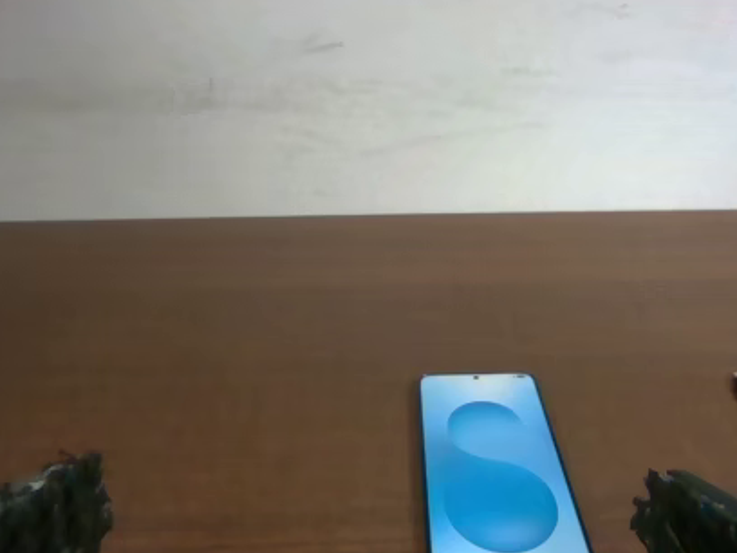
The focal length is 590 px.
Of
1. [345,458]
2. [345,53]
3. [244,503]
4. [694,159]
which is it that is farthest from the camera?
[694,159]

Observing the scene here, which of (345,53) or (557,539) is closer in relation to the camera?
(557,539)

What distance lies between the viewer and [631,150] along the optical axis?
0.594 metres

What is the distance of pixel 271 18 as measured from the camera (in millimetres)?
545

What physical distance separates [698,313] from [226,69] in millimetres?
469

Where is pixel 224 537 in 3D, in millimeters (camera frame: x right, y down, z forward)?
(-71, 129, 288)

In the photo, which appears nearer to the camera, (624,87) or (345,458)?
(345,458)

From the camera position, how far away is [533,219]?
2.021 ft

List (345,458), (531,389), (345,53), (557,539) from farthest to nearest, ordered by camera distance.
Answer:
(345,53) > (531,389) > (345,458) > (557,539)

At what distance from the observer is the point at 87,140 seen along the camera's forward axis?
0.602 metres

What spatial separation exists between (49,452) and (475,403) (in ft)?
0.832

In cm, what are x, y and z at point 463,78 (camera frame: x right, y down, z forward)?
(9.2, -19.0, 56.5)

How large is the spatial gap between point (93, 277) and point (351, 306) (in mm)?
240

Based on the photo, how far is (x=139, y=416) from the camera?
14.46 inches

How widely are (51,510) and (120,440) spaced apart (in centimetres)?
29.5

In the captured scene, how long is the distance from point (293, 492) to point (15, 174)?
50.2cm

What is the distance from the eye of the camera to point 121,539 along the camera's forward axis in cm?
28.9

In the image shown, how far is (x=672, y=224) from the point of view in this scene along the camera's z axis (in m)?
0.594

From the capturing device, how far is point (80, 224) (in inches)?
24.85

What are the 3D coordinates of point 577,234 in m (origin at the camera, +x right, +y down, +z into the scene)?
(0.209, -0.042, 0.582)

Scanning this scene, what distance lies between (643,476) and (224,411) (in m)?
0.249

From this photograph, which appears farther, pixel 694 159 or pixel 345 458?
pixel 694 159

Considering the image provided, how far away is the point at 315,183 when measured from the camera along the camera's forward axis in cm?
61.9
